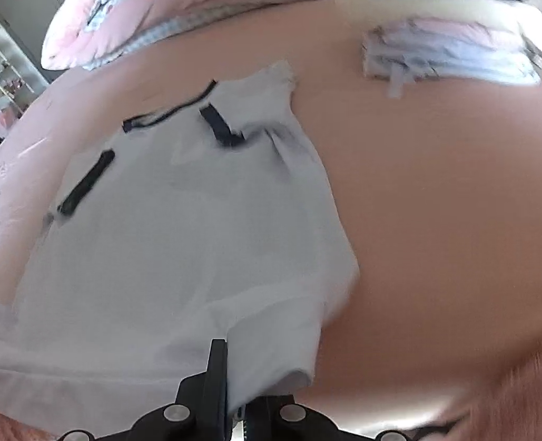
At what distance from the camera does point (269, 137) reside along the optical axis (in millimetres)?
324

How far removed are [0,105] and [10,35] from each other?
2.192ft

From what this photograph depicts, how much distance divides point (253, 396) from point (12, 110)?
2.651 metres

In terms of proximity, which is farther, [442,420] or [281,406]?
[442,420]

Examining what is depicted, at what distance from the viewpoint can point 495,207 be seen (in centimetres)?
22.2

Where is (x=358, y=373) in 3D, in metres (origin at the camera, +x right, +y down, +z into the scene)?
(0.057, 0.093, 0.181)

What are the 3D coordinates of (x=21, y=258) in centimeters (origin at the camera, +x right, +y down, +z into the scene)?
(-37.5, 4.6, 38.3)

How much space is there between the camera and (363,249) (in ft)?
0.776

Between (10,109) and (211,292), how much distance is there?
2.535 meters

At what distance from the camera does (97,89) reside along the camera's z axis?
0.709 meters

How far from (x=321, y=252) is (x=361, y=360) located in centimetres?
7.9

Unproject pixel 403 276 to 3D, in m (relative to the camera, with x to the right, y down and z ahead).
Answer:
(0.094, 0.037, 0.213)

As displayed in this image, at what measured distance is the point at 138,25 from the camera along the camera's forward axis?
69.3 centimetres

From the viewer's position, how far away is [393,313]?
0.655 feet

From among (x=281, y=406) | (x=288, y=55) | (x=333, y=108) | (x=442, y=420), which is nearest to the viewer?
(x=281, y=406)

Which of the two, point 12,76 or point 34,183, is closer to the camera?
point 34,183

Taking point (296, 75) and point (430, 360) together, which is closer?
point (430, 360)

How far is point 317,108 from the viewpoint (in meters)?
0.361

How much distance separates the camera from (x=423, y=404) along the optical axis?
15.6 cm

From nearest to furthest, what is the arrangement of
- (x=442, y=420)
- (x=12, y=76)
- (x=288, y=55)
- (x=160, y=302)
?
1. (x=442, y=420)
2. (x=160, y=302)
3. (x=288, y=55)
4. (x=12, y=76)

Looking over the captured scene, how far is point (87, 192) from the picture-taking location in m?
0.373

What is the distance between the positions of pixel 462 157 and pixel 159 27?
0.805 metres

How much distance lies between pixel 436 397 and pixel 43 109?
1.221 m
